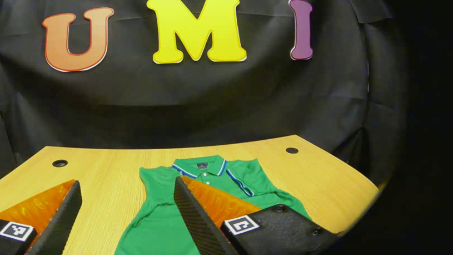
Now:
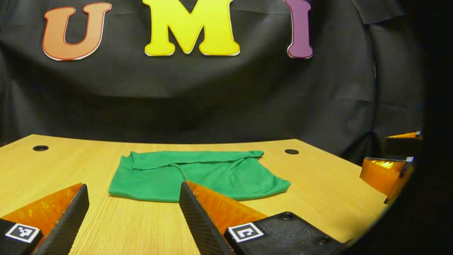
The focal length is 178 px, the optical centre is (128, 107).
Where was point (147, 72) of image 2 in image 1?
[156, 80]
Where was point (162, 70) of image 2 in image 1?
[170, 78]
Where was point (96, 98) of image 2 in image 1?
[108, 109]
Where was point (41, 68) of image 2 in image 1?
[47, 81]
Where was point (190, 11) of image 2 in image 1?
[197, 16]
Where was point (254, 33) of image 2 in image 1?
[259, 37]
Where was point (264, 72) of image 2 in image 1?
[269, 75]
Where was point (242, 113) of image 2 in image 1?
[247, 116]
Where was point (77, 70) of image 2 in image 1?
[85, 81]
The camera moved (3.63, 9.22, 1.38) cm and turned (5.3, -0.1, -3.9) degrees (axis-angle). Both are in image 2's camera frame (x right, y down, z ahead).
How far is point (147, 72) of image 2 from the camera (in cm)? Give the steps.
Same point in image 1: (156, 80)
Lens distortion: too large to triangulate
Estimated depth ~ 55.7 cm
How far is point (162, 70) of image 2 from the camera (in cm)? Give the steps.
Same point in image 1: (170, 78)
Lens distortion: too large to triangulate
Estimated depth ~ 54.9 cm
